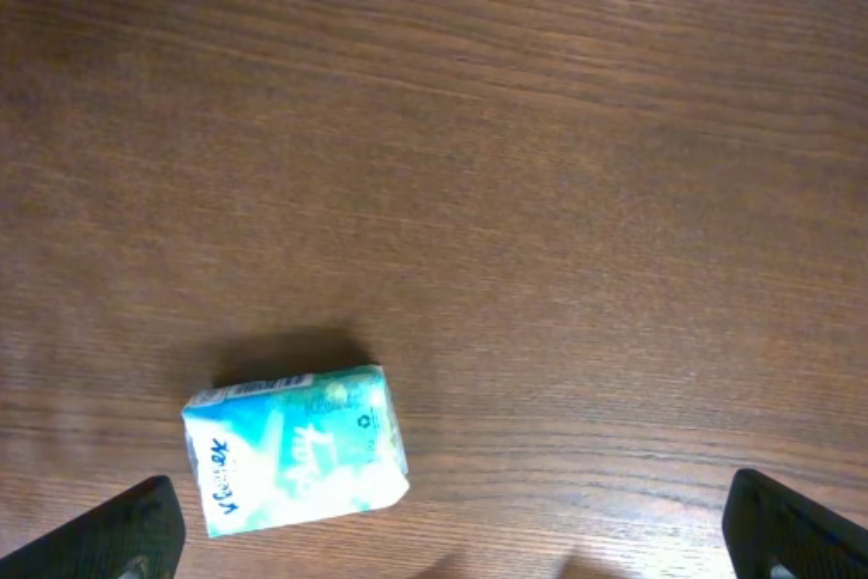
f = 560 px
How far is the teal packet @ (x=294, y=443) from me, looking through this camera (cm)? Roughly 20.1 cm from the viewpoint.
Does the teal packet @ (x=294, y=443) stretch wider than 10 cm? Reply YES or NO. NO
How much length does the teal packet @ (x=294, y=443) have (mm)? About 75 mm.
